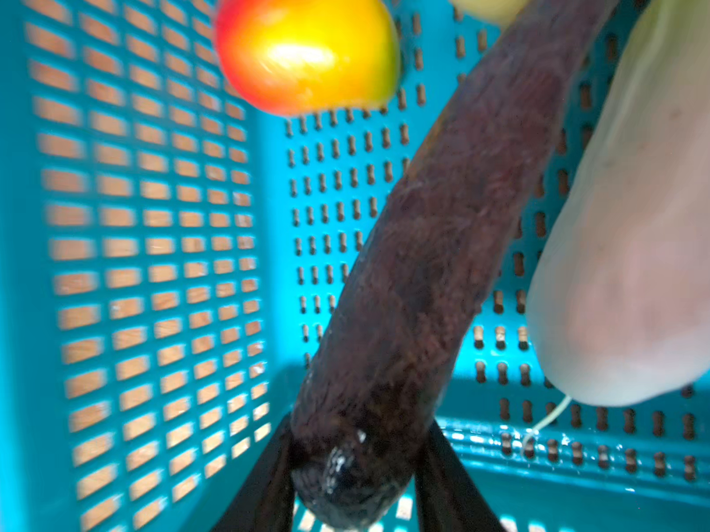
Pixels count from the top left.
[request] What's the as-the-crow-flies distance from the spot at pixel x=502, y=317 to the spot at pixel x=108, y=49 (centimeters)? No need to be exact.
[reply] 19 cm
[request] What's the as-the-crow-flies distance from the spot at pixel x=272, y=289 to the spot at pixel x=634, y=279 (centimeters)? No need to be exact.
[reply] 15 cm
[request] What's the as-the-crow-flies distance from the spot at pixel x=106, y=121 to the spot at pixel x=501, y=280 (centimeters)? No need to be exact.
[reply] 17 cm
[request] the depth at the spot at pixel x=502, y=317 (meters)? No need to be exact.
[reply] 0.13 m
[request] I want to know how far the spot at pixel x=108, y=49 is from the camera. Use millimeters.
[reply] 109 mm
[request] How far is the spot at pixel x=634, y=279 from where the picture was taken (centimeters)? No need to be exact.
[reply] 8 cm
